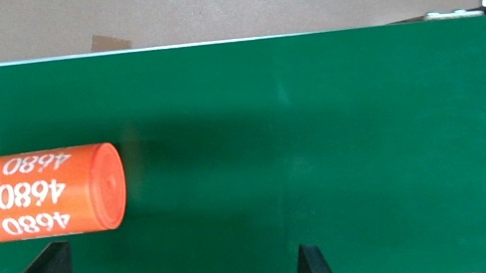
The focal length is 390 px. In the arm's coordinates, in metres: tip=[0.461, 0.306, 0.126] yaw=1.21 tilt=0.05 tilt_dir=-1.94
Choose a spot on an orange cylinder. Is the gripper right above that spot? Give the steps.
Orange cylinder: at (64, 191)
Spot straight below the gripper: (198, 204)
Offset right in the image ≈ -0.057 m
Offset up in the image ≈ 0.023 m
Image right, in the arm's axes = (cos(yaw), sin(yaw)) = (cos(1.21), sin(1.21)) = (0.353, 0.936)
Image up, in the arm's axes = (-sin(yaw), cos(yaw)) = (-0.936, 0.353)
Move = offset right × image right + offset up × image up = -0.057 × (0.353, 0.936) + 0.023 × (-0.936, 0.353) = (-0.042, -0.045) m
New position = tip + move = (0.461, 0.306) + (-0.042, -0.045) = (0.419, 0.261) m
Length of the move = √((-0.042)² + (-0.045)²) = 0.062 m
Lined up (within 0.02 m)? 0.062 ≥ 0.02, so no
